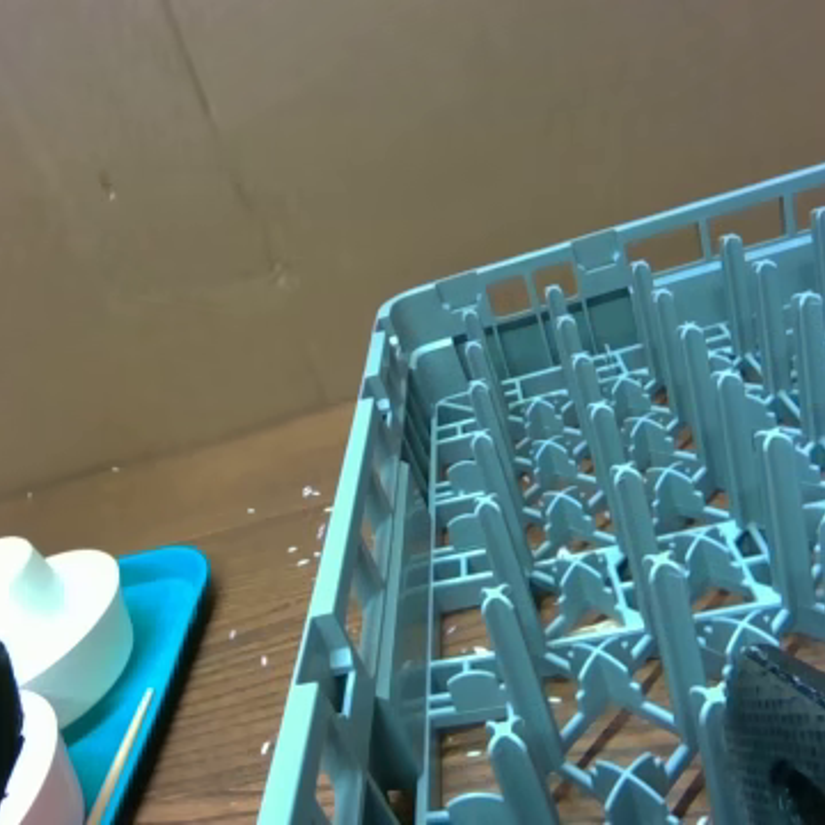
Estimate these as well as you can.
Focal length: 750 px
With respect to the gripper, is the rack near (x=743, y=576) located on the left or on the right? right
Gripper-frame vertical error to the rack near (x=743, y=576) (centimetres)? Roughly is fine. down 12
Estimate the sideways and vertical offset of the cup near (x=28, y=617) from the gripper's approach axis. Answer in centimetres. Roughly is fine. left 18, then down 18
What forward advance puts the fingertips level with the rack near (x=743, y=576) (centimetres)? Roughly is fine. 19
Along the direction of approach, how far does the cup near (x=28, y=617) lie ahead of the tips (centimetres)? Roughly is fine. 23
